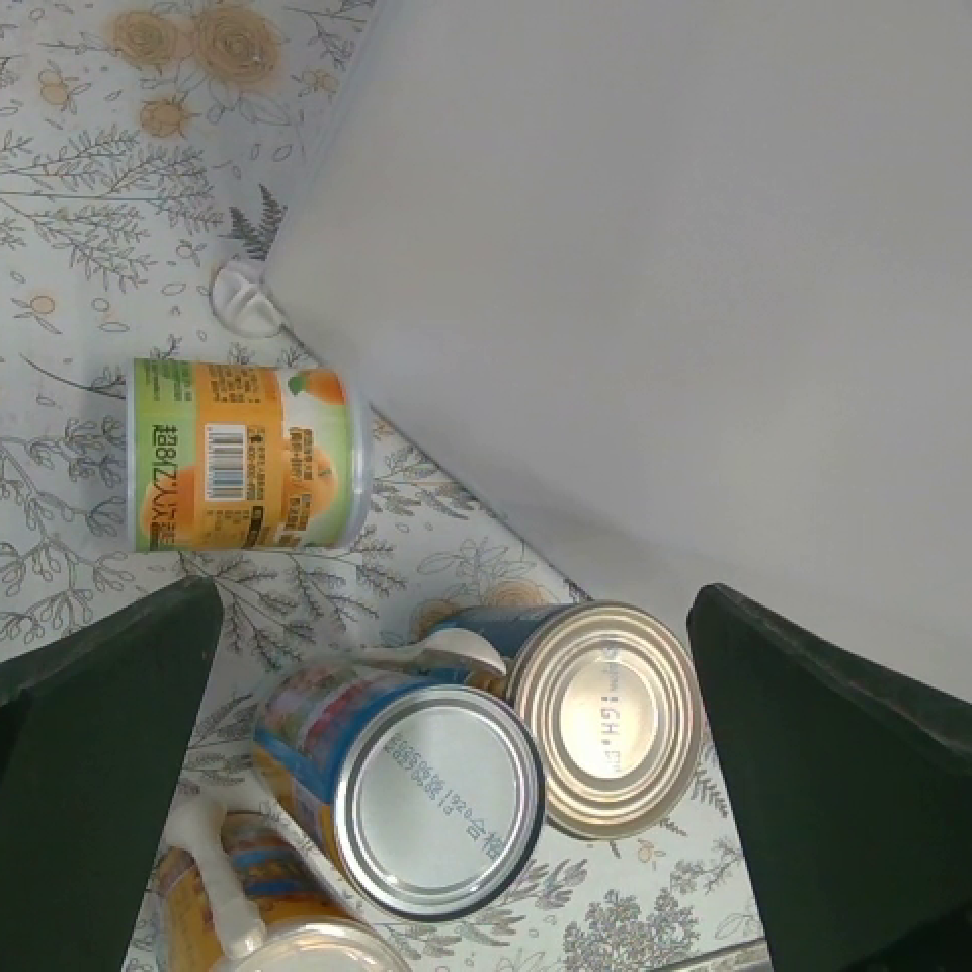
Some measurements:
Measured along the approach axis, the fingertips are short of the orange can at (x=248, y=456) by 109 mm.
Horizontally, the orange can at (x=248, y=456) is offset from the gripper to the left.
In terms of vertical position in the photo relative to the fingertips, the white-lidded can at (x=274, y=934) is further down.
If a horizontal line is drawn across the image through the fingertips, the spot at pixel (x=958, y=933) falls below it.
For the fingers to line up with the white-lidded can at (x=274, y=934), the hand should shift 45 mm left.
